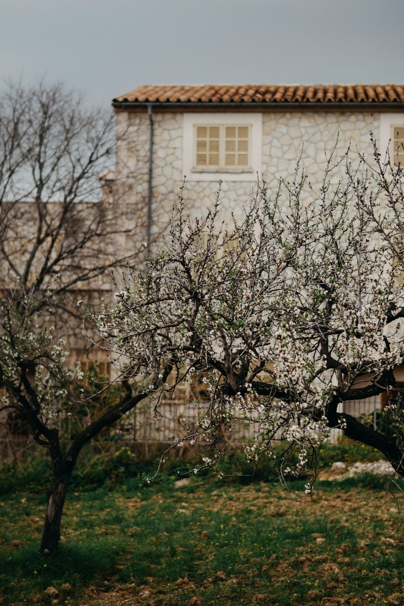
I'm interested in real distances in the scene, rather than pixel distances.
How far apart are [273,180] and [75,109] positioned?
578cm

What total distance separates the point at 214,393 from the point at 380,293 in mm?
2020

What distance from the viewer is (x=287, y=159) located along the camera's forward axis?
18562 millimetres

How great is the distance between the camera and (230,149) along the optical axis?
61.6ft

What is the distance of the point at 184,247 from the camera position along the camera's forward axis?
722 cm

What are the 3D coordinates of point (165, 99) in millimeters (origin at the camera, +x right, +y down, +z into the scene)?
(-1016, -5703, 18703)

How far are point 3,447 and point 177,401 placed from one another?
423 centimetres

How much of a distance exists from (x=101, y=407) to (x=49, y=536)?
19.6ft

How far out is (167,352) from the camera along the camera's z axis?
23.3 ft

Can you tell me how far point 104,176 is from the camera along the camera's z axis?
61.2ft

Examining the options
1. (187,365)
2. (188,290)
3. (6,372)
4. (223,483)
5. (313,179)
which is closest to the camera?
(188,290)

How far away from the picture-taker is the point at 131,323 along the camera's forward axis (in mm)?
7254

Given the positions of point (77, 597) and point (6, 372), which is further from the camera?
point (6, 372)

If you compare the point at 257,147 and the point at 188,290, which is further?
the point at 257,147

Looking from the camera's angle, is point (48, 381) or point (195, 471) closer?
point (195, 471)

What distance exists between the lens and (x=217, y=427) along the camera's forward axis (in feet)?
23.6

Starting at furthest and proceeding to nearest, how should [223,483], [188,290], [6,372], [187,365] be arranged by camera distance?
1. [223,483]
2. [6,372]
3. [187,365]
4. [188,290]

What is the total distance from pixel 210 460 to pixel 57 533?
3.94m

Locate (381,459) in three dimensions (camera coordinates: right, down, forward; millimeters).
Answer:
(3804, 3316, 14102)

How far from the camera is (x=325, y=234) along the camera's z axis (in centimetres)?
755

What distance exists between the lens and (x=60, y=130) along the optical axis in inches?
707

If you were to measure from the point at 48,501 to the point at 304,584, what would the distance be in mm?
3833

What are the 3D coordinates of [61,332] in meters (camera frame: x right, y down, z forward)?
(-3.74, 0.79, 17.70)
